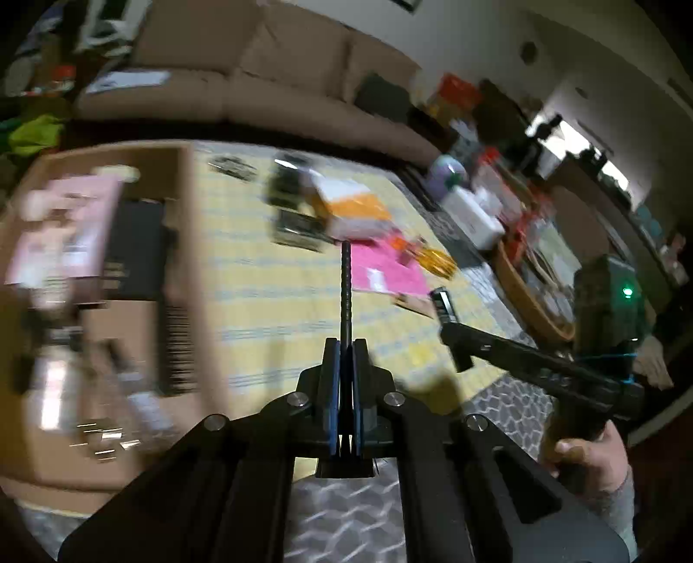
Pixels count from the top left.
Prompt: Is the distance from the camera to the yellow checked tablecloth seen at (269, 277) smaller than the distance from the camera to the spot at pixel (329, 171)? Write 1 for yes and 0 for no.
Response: 1

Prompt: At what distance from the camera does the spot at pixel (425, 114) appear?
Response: 150.0 centimetres

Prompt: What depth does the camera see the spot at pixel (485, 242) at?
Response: 61.4 centimetres

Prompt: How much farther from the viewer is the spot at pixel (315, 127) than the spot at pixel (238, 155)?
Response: 49.8 centimetres

